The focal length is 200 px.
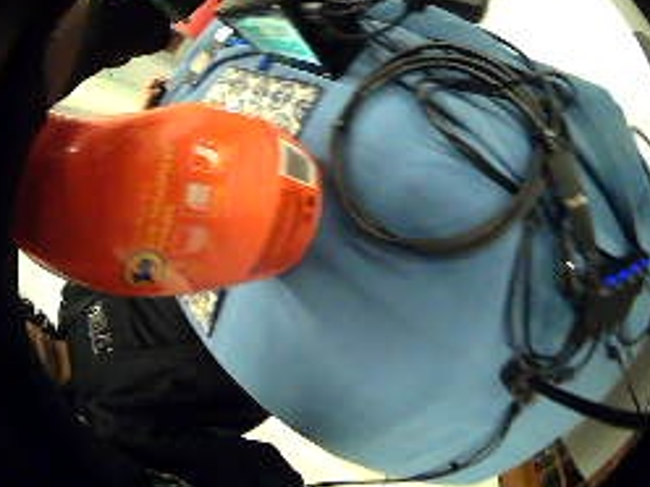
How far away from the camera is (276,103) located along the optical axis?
180 mm

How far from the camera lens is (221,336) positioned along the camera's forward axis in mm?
237

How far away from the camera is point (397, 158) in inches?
5.14

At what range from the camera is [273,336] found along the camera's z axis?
0.198m

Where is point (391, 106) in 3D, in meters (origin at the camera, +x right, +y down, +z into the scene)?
(0.049, -0.106, 0.129)

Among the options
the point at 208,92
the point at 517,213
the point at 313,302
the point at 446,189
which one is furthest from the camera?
the point at 208,92

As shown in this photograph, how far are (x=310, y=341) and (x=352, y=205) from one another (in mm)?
129

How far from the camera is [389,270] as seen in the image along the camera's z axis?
14.3 cm

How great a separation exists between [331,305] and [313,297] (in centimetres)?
1.8

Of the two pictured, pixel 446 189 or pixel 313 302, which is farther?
pixel 313 302

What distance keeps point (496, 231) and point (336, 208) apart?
0.376 ft

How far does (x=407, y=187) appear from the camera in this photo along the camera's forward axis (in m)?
0.128

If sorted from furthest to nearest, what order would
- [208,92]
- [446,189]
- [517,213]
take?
[208,92] > [446,189] > [517,213]

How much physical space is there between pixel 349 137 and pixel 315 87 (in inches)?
2.98

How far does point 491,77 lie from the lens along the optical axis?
8.0 cm

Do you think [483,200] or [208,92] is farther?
[208,92]

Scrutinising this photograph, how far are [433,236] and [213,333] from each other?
0.283m

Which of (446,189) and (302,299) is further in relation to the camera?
(302,299)

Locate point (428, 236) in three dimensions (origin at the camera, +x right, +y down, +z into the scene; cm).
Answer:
(6.8, -0.4, 12.3)

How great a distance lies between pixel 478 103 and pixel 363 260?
0.145 meters

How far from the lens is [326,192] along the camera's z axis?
16.2 cm

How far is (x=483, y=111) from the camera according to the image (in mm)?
94

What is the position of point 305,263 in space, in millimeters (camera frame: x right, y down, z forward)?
(-17, 17, 174)
